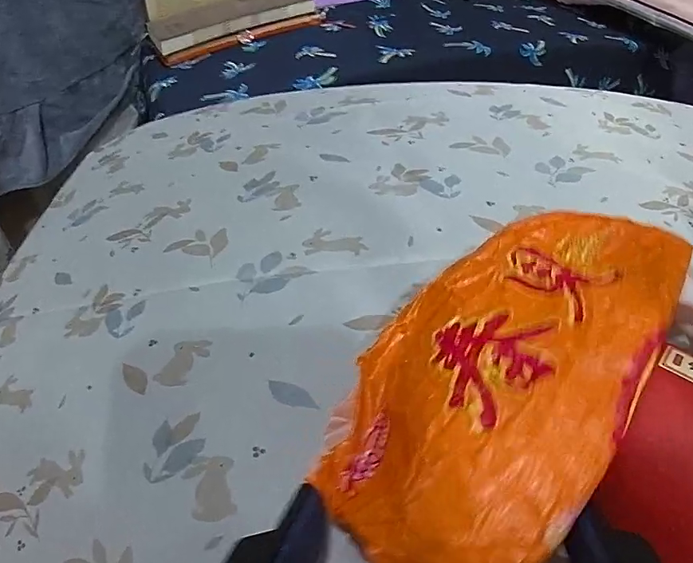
What distance is the spot at (513, 122) from the camera at, in millimetres? Return JSON.
=> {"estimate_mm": 288}
500 millimetres — is the spot at (59, 362) closer than that to the camera? Return JSON.
=> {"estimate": true}
Relative to the camera, is the spot at (464, 371) nearer than the spot at (246, 58)? Return JSON.
=> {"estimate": true}
How far is the spot at (623, 49) from where the picture was taken, in millimetres? Return JSON.
=> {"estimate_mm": 547}
Compare the depth of the spot at (642, 305) and the spot at (494, 174). Which is farther? Return JSON.
=> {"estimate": "spot at (494, 174)"}
